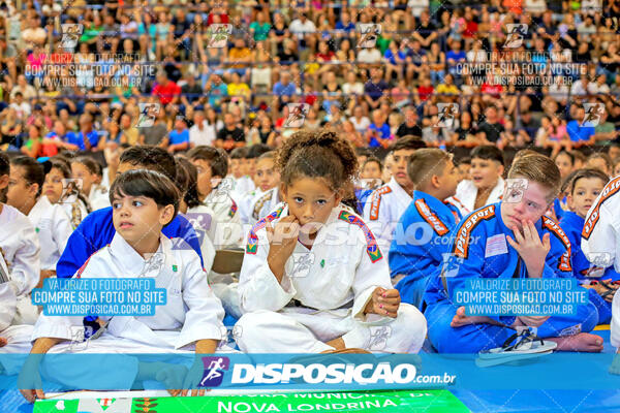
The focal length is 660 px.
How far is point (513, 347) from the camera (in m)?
2.28
